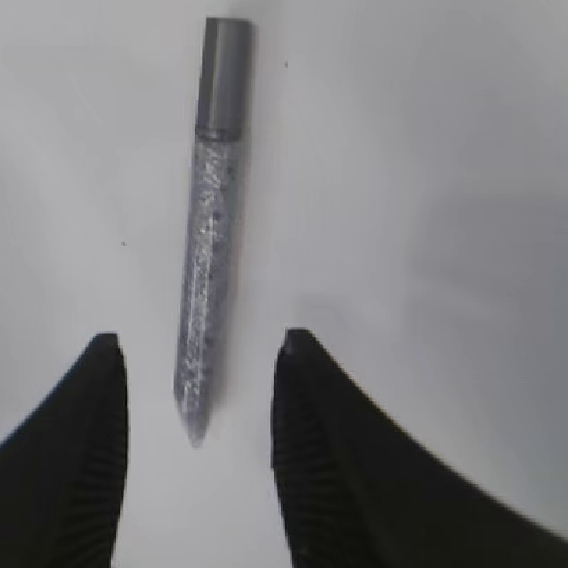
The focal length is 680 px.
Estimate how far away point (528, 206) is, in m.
0.181
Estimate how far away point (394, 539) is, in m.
0.063
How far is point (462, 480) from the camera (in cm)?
7.5
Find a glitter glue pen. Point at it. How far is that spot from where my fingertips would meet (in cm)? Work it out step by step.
Where the fingertips would meet: at (195, 351), depth ≈ 12.1 cm
Glitter glue pen: at (210, 234), depth ≈ 20.0 cm
Ahead = object depth - fingertip depth = 20.0 - 12.1 = 7.9 cm
Right of the fingertips ≈ 0.4 cm
Down from the fingertips ≈ -1.8 cm
Straight-line distance = sqrt(ahead^2 + right^2 + down^2) = sqrt(7.9^2 + 0.4^2 + (-1.8)^2) = 8.1 cm
